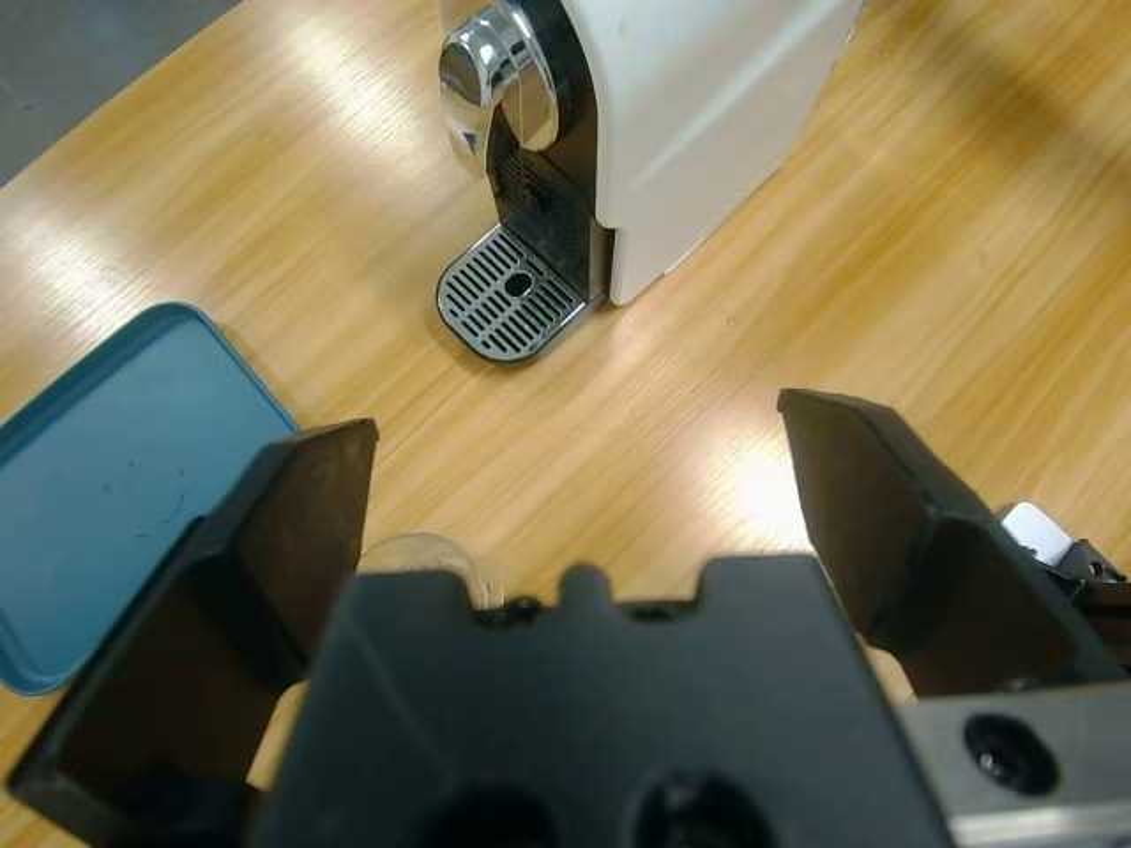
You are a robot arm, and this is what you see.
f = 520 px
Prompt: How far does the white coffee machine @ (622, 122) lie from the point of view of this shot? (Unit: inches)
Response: Approximately 7.9 inches.

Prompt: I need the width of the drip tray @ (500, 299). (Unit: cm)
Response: I'd say 8.3 centimetres.

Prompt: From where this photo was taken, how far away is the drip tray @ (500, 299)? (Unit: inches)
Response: Maybe 13.4 inches.

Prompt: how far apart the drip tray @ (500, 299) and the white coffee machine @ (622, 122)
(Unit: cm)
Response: About 15.8 centimetres.

